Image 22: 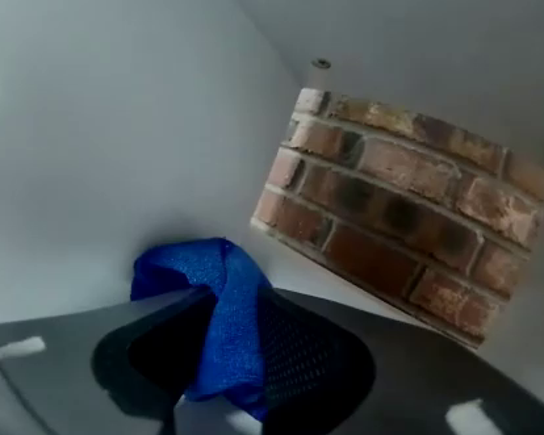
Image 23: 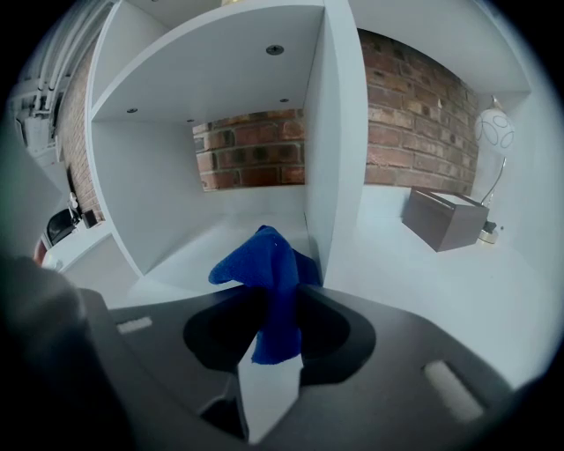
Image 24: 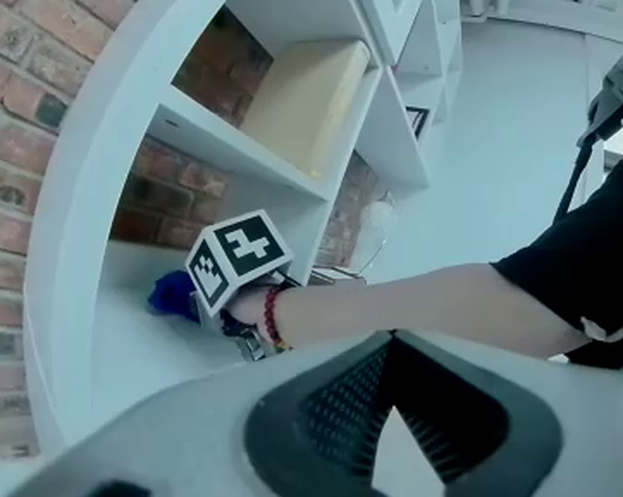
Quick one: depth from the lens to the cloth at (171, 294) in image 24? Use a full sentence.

The cloth at (171, 294) in image 24 appears at a camera distance of 0.371 meters.

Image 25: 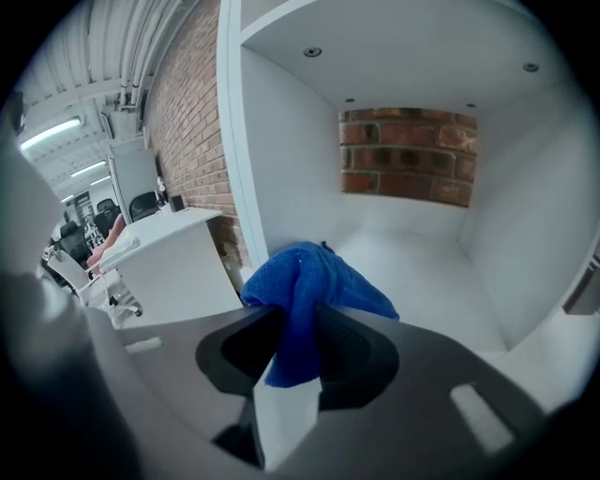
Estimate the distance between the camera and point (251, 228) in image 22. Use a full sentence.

Point (251, 228) in image 22 appears at a camera distance of 0.227 meters.

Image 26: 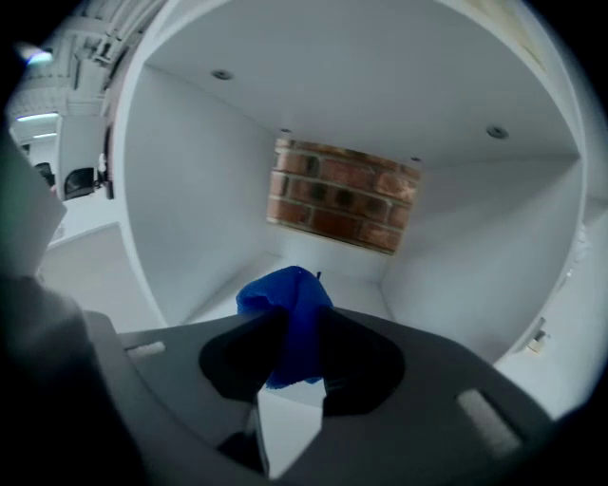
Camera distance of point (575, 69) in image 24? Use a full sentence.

Point (575, 69) in image 24 lies at roughly 0.816 meters from the camera.

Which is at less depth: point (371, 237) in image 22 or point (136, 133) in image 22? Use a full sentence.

Of point (371, 237) in image 22 and point (136, 133) in image 22, nearest the camera position is point (136, 133) in image 22.

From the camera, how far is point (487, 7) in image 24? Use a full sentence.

In camera coordinates, point (487, 7) in image 24 has a depth of 0.972 meters.

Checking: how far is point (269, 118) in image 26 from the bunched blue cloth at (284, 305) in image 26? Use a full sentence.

As the crow flies, point (269, 118) in image 26 to the bunched blue cloth at (284, 305) in image 26 is 0.203 meters.

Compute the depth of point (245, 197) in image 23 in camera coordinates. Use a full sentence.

Relative to the camera, point (245, 197) in image 23 sits at a depth of 0.324 meters.

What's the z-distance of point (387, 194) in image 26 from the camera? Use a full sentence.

From where the picture was taken, point (387, 194) in image 26 is about 0.293 meters away.

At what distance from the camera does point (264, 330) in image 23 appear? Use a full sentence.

The distance between the lens and point (264, 330) in image 23 is 0.088 meters.

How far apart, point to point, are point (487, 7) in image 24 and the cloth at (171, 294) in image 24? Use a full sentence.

The straight-line distance between point (487, 7) in image 24 and the cloth at (171, 294) in image 24 is 2.105 meters.

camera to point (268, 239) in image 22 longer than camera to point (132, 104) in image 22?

yep

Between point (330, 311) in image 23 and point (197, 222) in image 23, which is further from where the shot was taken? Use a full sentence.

As for point (197, 222) in image 23 and point (330, 311) in image 23, the farther away is point (197, 222) in image 23.

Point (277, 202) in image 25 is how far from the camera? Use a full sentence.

Seen from the camera, point (277, 202) in image 25 lies at a depth of 0.130 meters.

